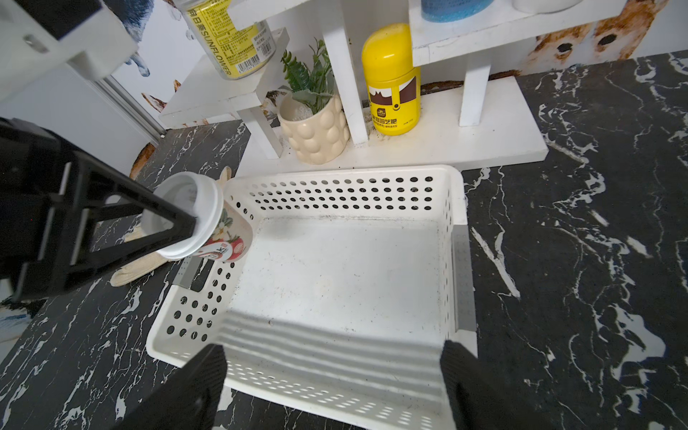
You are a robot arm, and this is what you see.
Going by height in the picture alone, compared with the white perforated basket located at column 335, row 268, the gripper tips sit lower.
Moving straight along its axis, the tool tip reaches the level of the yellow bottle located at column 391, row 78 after 28.1 cm.
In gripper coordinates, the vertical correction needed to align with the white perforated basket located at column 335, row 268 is 10.4 cm down.
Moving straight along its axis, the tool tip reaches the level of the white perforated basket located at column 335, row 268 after 18.6 cm.
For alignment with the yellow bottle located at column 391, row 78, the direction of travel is right.
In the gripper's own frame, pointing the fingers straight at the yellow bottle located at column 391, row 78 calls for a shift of 7.0 cm right and 9.9 cm up.
